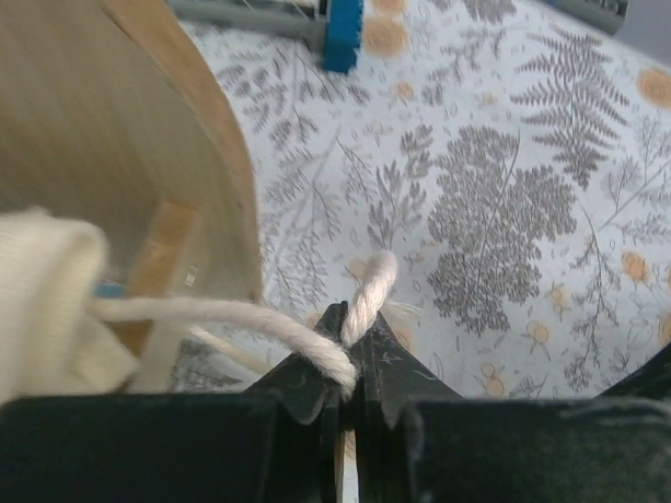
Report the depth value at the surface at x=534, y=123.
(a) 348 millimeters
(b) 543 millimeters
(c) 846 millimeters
(a) 348 millimeters
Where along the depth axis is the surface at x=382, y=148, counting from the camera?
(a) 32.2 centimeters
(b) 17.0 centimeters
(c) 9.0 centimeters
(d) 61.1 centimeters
(a) 32.2 centimeters
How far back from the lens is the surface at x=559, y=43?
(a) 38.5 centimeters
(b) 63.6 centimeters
(a) 38.5 centimeters
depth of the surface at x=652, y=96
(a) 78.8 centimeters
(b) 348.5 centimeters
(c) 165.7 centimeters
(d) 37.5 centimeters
(d) 37.5 centimeters
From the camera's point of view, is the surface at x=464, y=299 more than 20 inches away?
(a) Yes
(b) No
(b) No
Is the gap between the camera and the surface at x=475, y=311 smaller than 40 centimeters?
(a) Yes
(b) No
(a) Yes
